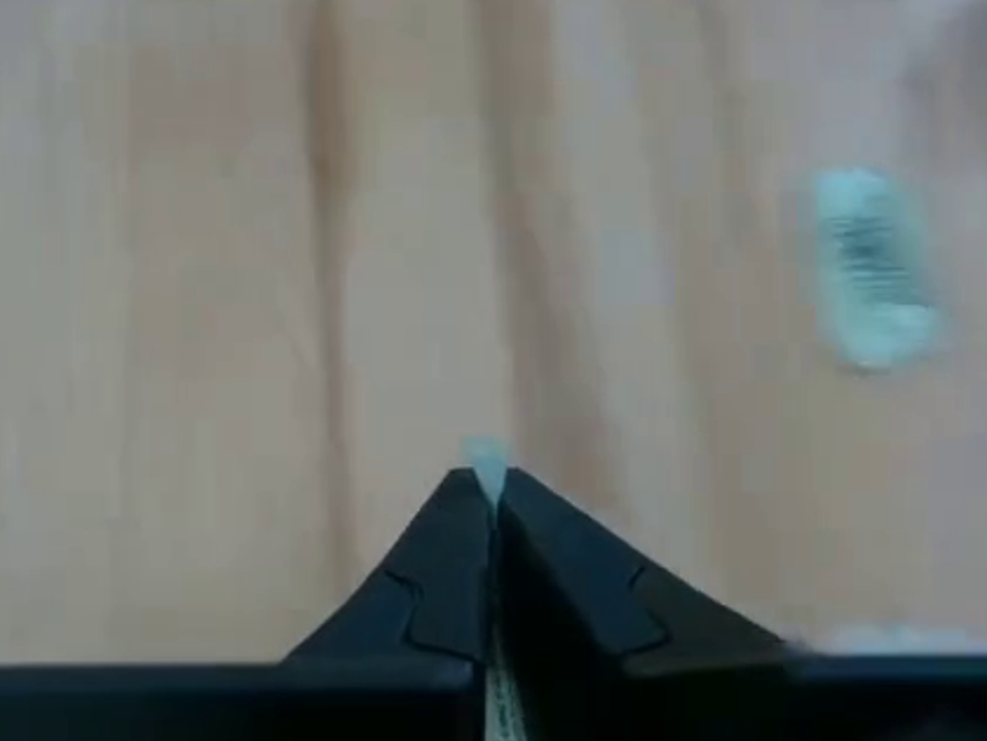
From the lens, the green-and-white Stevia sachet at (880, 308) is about 7.9 in away.
